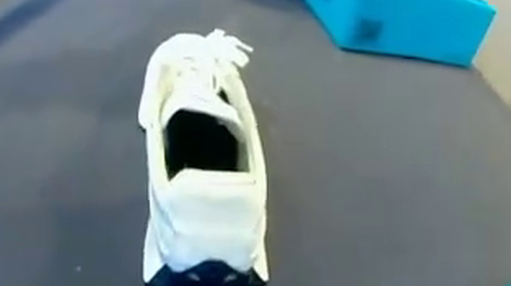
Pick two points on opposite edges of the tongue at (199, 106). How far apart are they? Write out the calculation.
Actual span ≈ 4.7 cm
Edges: (165, 104), (236, 110)
Span in the image = sqrt((236 - 165)^2 + (110 - 104)^2) = 71 px
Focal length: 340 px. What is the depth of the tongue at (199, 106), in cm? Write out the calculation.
Depth = focal length * actual span / span in the image = 340 * 4.7 / 71 = 22.5 cm
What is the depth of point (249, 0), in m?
0.56
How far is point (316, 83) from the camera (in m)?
0.42
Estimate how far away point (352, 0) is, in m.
0.43
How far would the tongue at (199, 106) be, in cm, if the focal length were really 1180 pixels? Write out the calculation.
Depth = focal length * actual span / span in the image = 1180 * 4.7 / 71 = 78.1 cm
